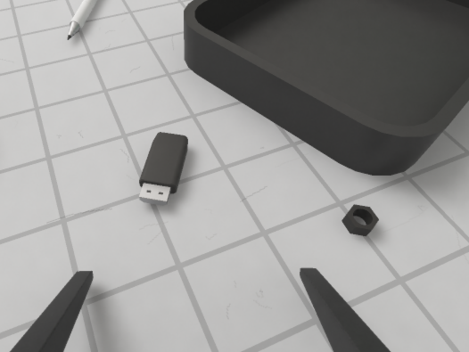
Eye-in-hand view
Query: Along the hand's own axes, what displacement gets it to the plug?
Result: The plug is 0.016 m to the left, 0.035 m up and 0.043 m forward.
Query: After going 0.22 m forward, am I still short of the tray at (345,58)?
Result: No.
Query: my fingertips and point (112,84), less than 0.092 m apart?
Result: No.
Query: Across and up/down, how far is the nut from where the TCP is pointing?
Result: Slide 0.082 m to the right and 0.015 m up.
Query: Left or right: where is point (420,245) relative to the jaws?
Result: Hmm, right.
Query: How far would my fingertips travel in a straight line to get to the pen?
Result: About 0.228 m.
Query: how much left or right till im lined up with the tray
Result: From here, 0.104 m to the right.
